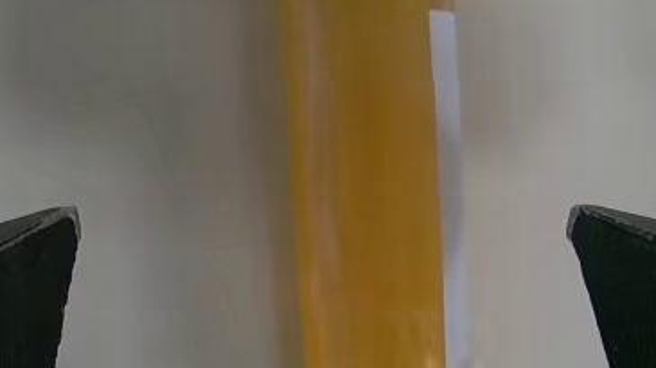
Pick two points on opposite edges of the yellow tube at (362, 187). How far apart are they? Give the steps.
Real span ~ 2.9 cm
Opposite edges: (292, 188), (461, 187)
Apparent span = sqrt((461 - 292)**2 + (188 - 187)**2) = 169 px
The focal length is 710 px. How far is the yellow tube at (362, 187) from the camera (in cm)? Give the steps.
Depth = focal length * real span / apparent span = 710 * 2.9 / 169 = 12.2 cm
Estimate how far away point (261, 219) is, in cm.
13.4
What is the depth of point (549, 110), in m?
0.130
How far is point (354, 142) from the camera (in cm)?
11.4
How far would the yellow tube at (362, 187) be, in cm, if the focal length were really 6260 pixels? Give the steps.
Depth = focal length * real span / apparent span = 6260 * 2.9 / 169 = 107.4 cm
